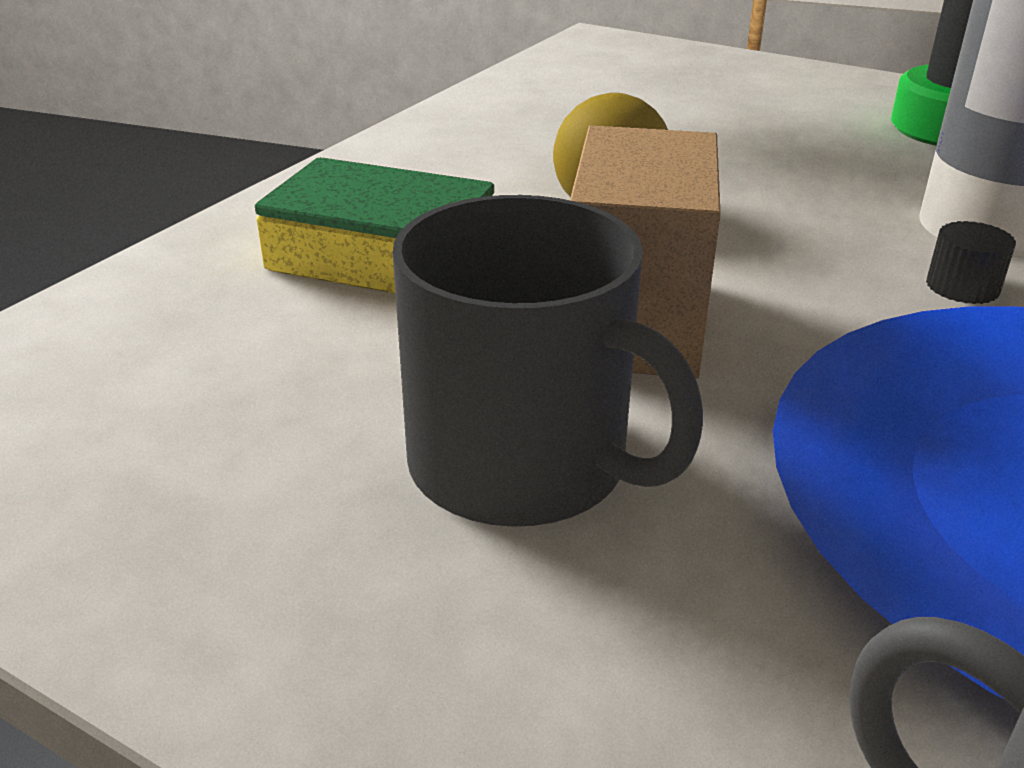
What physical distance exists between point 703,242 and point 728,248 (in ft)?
0.484

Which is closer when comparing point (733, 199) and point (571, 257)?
point (571, 257)

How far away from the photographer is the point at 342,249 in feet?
1.627

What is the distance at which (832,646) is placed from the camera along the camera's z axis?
1.041 ft

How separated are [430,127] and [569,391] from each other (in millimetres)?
410

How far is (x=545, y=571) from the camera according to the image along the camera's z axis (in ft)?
1.128

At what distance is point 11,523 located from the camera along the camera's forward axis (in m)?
0.363

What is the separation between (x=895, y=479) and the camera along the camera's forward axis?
375mm

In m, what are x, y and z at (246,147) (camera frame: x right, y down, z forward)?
(-0.841, -0.749, 3.201)

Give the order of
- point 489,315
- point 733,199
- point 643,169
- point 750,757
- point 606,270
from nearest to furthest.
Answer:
1. point 750,757
2. point 489,315
3. point 606,270
4. point 643,169
5. point 733,199

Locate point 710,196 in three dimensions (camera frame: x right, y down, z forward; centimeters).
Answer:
(8.0, -7.6, 40.8)

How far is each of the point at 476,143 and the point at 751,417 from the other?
330mm

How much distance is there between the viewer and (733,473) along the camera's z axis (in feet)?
1.272

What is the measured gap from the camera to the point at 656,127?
0.542m

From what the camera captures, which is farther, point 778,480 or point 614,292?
point 778,480

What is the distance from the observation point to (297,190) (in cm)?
51.4

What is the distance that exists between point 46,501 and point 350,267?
18.7 cm
